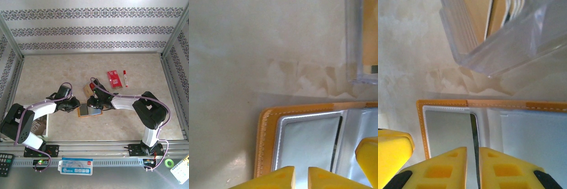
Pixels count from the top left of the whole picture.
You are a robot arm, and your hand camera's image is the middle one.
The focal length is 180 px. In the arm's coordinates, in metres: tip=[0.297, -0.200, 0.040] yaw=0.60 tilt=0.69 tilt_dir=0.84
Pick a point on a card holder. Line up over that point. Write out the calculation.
Card holder: at (263, 145)
Where the gripper would land: (278, 156)
Error right in the image ≈ -0.010 m
Error up in the image ≈ 0.012 m
Image right, in the arm's axes = (cos(yaw), sin(yaw)) = (cos(0.60), sin(0.60)) = (0.825, 0.565)
Image up, in the arm's axes = (-sin(yaw), cos(yaw)) = (-0.565, 0.825)
Move = error right × image right + error up × image up = -0.010 × (0.825, 0.565) + 0.012 × (-0.565, 0.825) = (-0.015, 0.004) m
Goal = tip + move = (0.297, -0.200) + (-0.015, 0.004) = (0.282, -0.196) m
Length of the move = √((-0.015)² + 0.004²) = 0.016 m
Lined up to begin with (within 0.02 m)? 0.016 < 0.02, so yes
